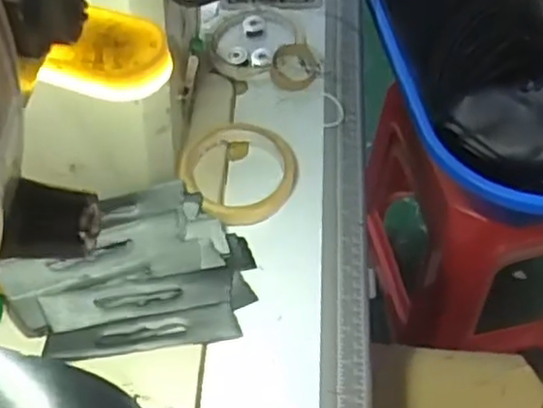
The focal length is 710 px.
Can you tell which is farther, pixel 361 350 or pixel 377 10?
pixel 377 10

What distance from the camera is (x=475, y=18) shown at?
2.659 ft

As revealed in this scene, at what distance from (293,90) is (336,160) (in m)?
0.081

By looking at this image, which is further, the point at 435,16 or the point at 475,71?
the point at 435,16

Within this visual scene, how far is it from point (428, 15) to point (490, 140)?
0.356m

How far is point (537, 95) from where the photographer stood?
2.339 ft

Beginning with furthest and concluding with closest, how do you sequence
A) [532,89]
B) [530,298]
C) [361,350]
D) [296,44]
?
[530,298] > [532,89] > [296,44] > [361,350]

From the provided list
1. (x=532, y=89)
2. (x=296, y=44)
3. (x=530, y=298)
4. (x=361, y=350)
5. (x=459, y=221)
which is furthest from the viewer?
(x=530, y=298)

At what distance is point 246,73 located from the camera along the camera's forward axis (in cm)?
64.0

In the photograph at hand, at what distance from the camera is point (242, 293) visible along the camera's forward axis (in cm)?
51.4

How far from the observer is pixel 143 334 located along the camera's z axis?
0.492m

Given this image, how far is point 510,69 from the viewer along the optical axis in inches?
31.03

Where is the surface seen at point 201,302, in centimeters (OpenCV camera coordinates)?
(-5.0, 7.0, 50.4)

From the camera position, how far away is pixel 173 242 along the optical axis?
0.511 m

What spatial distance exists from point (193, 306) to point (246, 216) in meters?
0.083

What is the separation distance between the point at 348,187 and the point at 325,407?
0.185 metres

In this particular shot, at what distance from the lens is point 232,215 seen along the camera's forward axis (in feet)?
1.766

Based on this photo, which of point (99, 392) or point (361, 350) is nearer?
point (99, 392)

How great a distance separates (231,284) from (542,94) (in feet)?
1.325

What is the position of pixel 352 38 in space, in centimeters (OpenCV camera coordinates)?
(7.9, -16.1, 68.6)

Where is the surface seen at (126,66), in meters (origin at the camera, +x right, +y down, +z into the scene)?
(-0.048, -0.046, 0.238)

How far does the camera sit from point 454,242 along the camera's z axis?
0.879 meters

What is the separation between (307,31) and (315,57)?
0.158 feet
